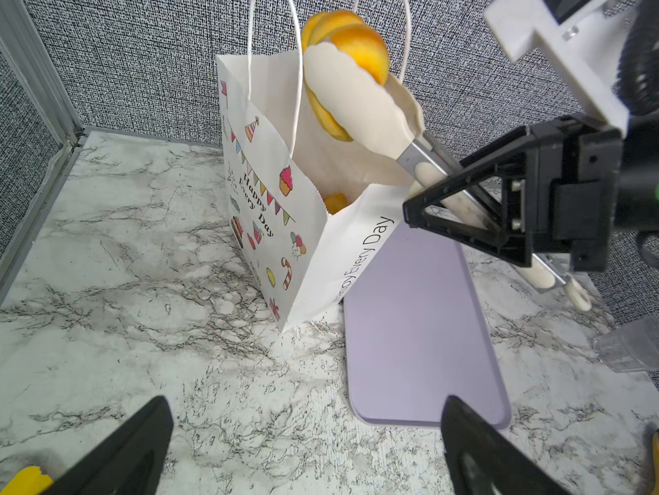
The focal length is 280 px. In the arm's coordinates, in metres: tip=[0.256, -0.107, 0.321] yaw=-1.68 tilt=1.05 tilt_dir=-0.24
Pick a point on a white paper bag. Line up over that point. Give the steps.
White paper bag: at (309, 250)
Going straight down, the gripper lands at: (247, 436)
Offset right in the image ≈ 0.032 m
Offset up in the image ≈ 0.131 m
Image right, in the arm's axes = (cos(yaw), sin(yaw)) = (cos(-1.68), sin(-1.68)) = (-0.109, -0.994)
Image up, in the arm's axes = (-sin(yaw), cos(yaw)) = (0.994, -0.109)
Move = offset right · image right + offset up · image up = 0.032 · (-0.109, -0.994) + 0.131 · (0.994, -0.109) = (0.127, -0.046) m
Target = tip + move = (0.256, -0.107) + (0.127, -0.046) = (0.383, -0.153) m
Length of the move = √(0.127² + (-0.046)²) = 0.135 m
Lined up before the move (within 0.02 m)? 0.135 ≥ 0.02, so no
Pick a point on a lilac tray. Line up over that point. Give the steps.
Lilac tray: at (419, 346)
Going straight down, the gripper lands at: (247, 436)
Offset right in the image ≈ 0.272 m
Offset up in the image ≈ 0.118 m
Image right, in the arm's axes = (cos(yaw), sin(yaw)) = (cos(-1.68), sin(-1.68)) = (-0.109, -0.994)
Image up, in the arm's axes = (-sin(yaw), cos(yaw)) = (0.994, -0.109)
Move = offset right · image right + offset up · image up = 0.272 · (-0.109, -0.994) + 0.118 · (0.994, -0.109) = (0.088, -0.283) m
Target = tip + move = (0.256, -0.107) + (0.088, -0.283) = (0.344, -0.390) m
Length of the move = √(0.088² + (-0.283)²) = 0.296 m
Lined up before the move (within 0.02 m)? 0.296 ≥ 0.02, so no
